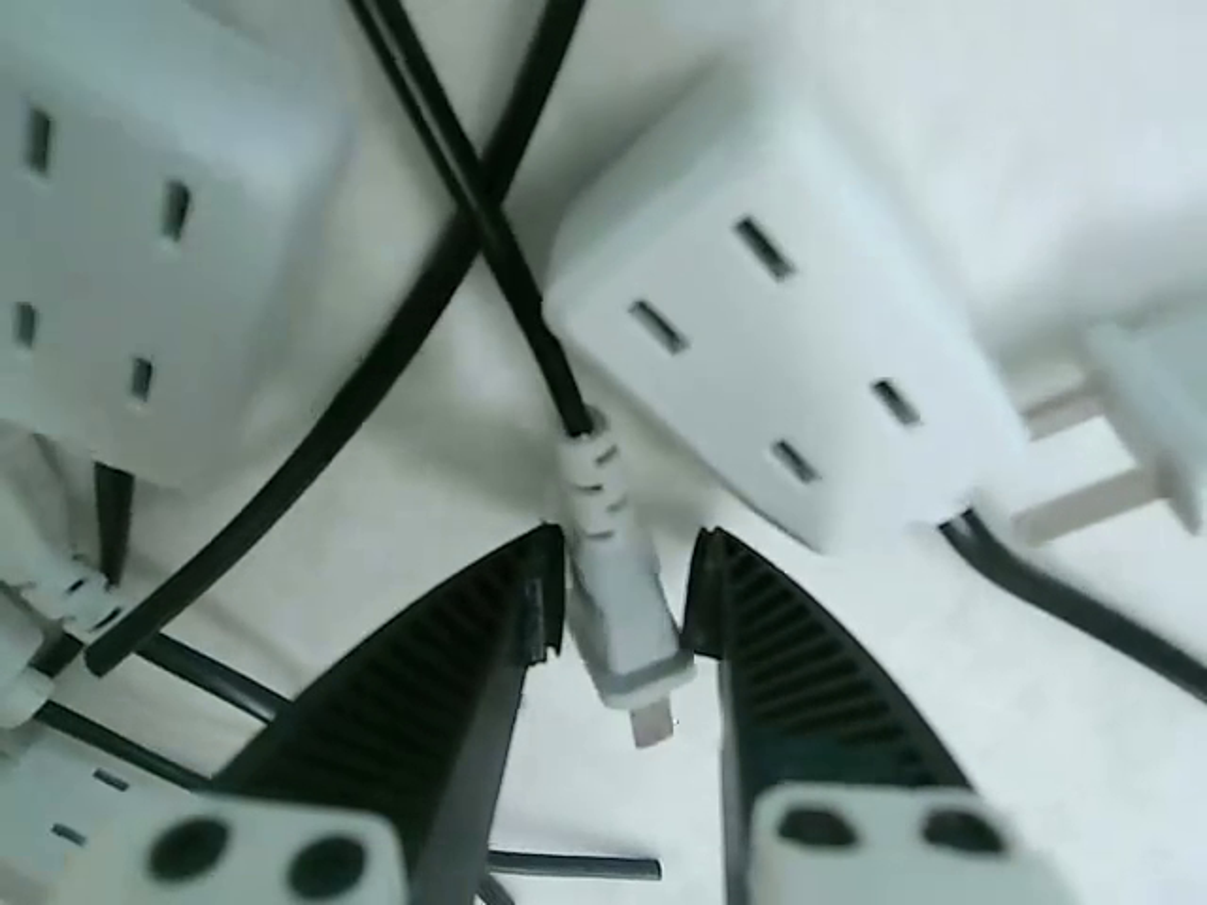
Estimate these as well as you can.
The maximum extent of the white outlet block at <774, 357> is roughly 5.5 cm.
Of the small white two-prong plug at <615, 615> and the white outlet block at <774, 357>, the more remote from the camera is the small white two-prong plug.
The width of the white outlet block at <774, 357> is 3.2 cm.
